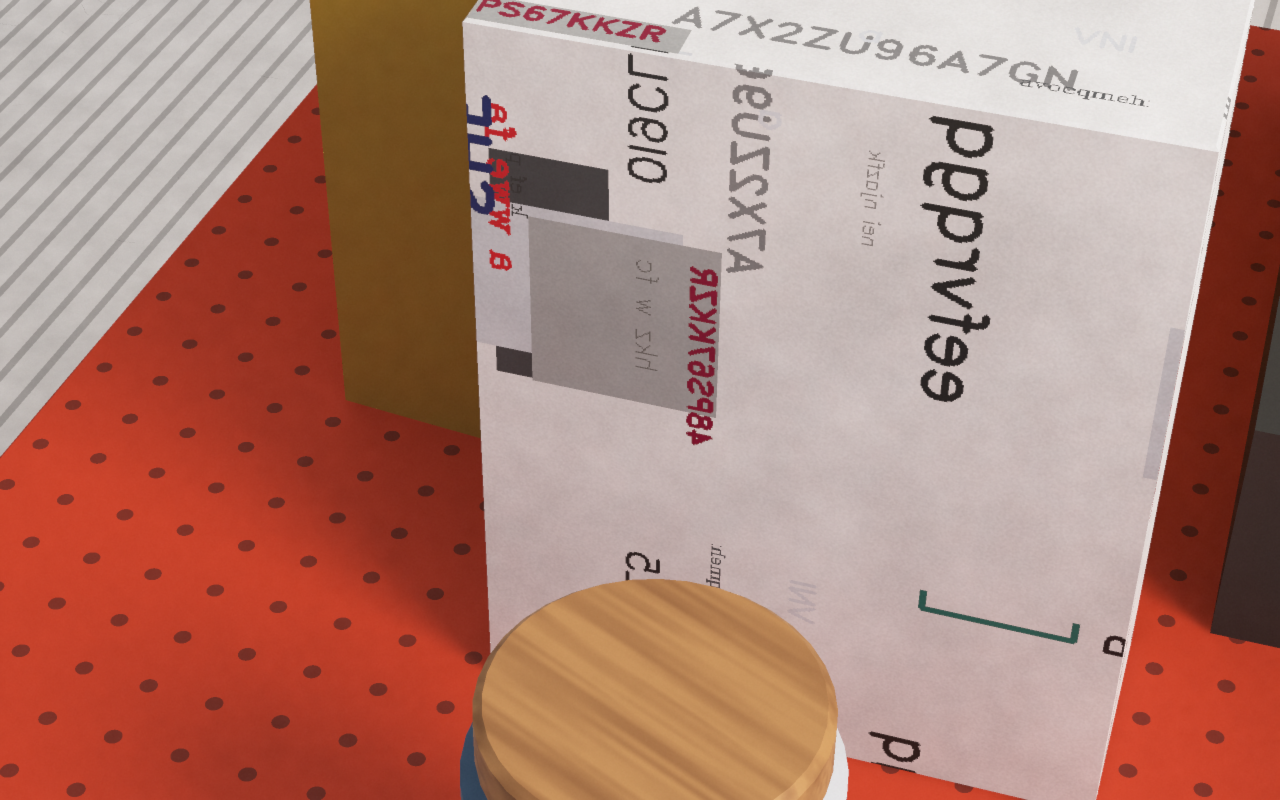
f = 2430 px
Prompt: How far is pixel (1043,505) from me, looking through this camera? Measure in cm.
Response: 57.3 cm

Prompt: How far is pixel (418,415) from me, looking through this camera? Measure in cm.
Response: 75.3 cm

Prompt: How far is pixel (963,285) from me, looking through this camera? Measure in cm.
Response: 54.1 cm

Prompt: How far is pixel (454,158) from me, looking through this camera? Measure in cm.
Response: 68.4 cm

